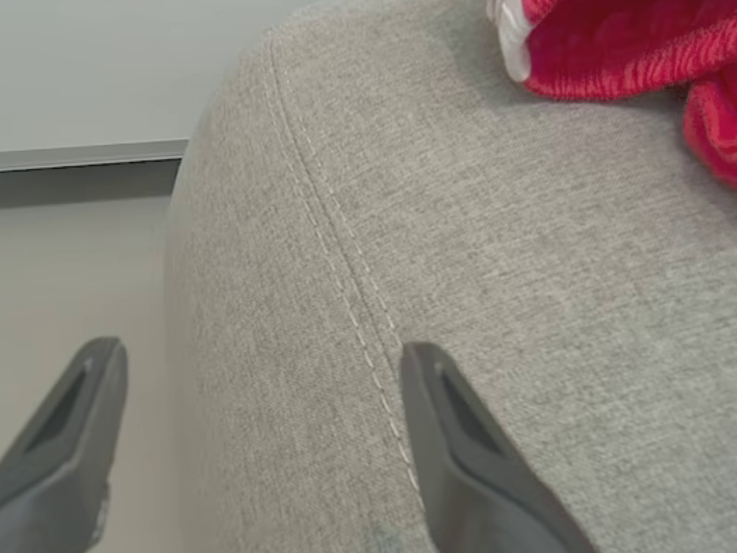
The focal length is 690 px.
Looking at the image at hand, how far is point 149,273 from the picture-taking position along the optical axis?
0.595 m

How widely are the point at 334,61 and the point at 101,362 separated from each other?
176 mm

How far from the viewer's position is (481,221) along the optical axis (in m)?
0.185

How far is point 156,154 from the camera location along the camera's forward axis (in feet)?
2.009

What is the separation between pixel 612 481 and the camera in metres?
0.141

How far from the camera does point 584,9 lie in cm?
19.9

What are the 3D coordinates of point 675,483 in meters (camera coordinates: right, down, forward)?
(0.057, 0.039, 0.139)

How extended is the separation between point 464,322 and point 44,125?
509 mm

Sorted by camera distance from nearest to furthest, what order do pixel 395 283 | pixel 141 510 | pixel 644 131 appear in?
1. pixel 395 283
2. pixel 644 131
3. pixel 141 510

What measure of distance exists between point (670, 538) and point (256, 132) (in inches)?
6.81

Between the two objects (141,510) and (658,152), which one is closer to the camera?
(658,152)

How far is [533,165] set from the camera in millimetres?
196

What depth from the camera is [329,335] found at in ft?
0.597

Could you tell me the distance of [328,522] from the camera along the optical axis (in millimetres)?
161

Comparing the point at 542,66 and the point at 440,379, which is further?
the point at 542,66

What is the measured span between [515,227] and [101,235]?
518mm

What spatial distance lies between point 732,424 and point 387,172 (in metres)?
0.104

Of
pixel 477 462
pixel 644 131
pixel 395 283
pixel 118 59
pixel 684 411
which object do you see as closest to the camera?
pixel 477 462

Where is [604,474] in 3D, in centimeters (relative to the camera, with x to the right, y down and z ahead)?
(4.5, 3.9, 14.2)

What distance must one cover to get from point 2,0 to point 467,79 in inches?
16.29

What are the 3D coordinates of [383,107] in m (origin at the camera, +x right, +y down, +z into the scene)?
(0.004, -0.052, 0.221)

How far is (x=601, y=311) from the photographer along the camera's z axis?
6.49 inches

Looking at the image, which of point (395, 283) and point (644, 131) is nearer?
point (395, 283)
